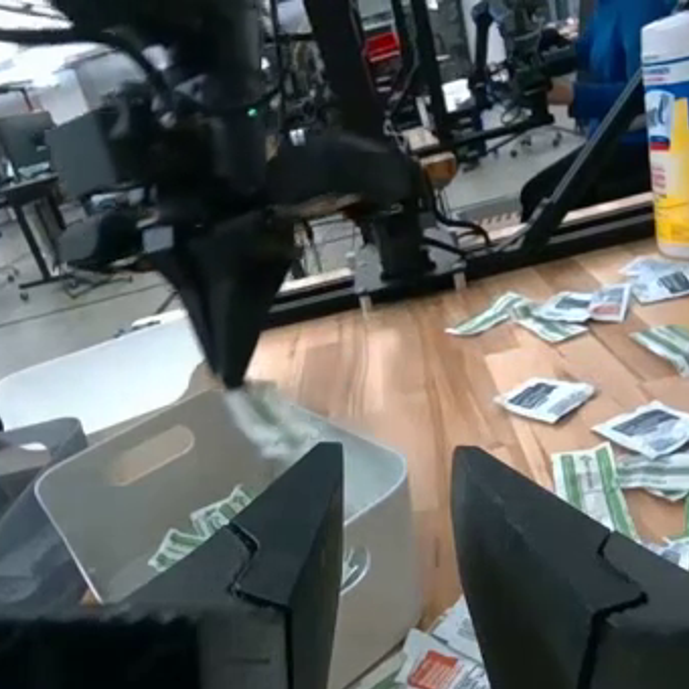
Along the gripper's forward direction, how far do the fingertips have left to the orange label at (434,671) in cm? Digits only. 11.3
Which vertical way does the arm shift, in its camera's picture, to aim straight at the orange label at (434,671)? down
sideways offset the white packet at (542,398) vs gripper
Give it in cm. Digits only. Positive means right. 12.0
